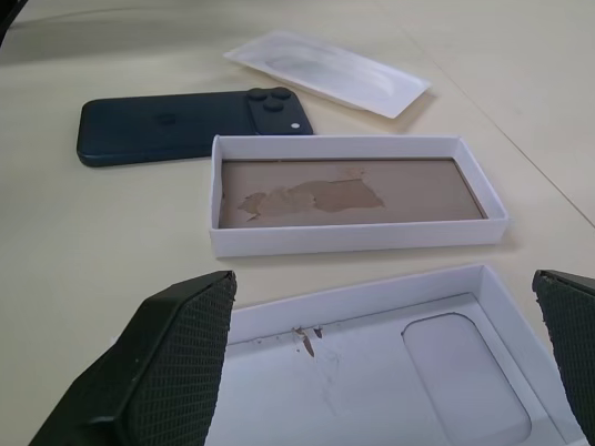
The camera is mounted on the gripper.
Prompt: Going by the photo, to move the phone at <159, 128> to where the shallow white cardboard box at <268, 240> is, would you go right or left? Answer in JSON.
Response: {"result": "right"}

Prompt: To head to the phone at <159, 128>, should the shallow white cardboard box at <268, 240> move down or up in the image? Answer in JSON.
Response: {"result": "up"}

